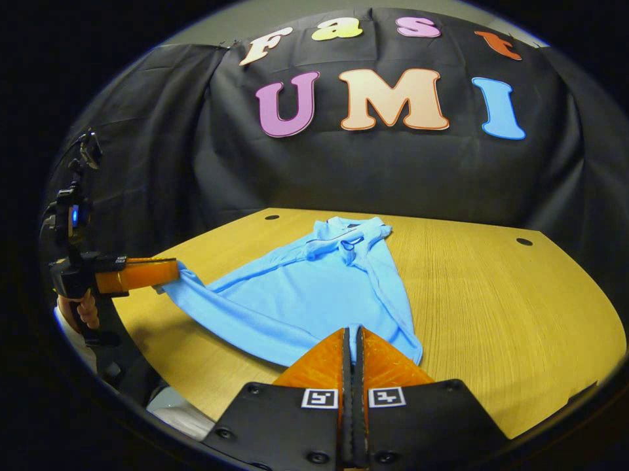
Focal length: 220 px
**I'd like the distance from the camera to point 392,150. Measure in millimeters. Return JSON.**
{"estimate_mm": 589}

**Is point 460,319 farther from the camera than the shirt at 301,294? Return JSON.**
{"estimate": false}

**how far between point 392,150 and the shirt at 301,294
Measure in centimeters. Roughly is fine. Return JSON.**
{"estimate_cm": 57}

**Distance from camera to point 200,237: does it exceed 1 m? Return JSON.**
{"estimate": false}

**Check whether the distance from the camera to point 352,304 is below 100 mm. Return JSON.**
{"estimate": false}

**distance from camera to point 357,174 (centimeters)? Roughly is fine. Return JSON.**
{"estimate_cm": 68}

